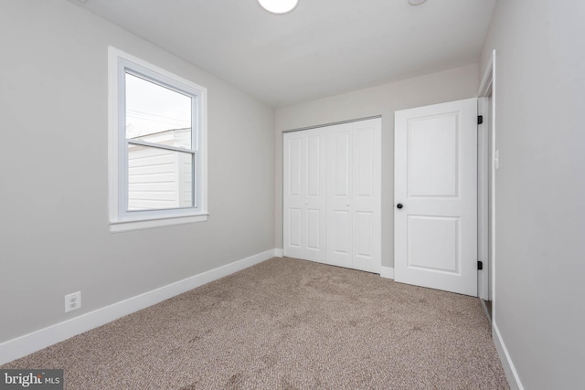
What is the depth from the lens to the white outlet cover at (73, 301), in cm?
182.6
